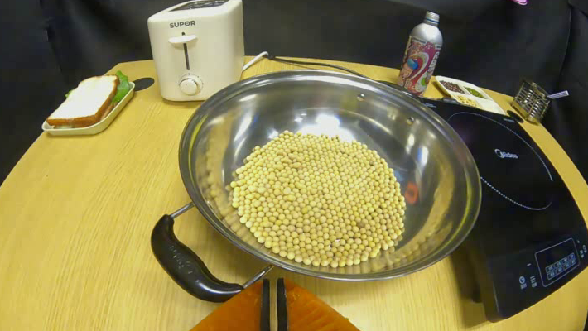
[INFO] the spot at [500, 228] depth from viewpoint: 19 cm
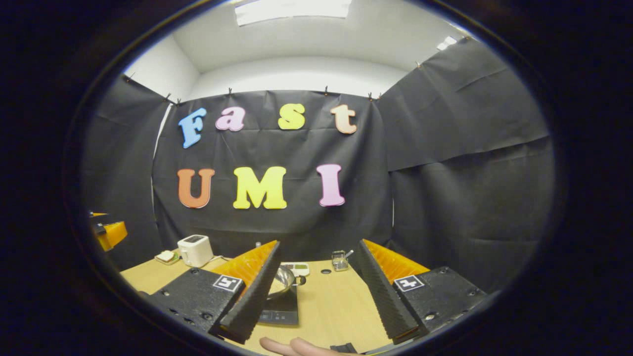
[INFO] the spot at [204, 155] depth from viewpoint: 95 cm
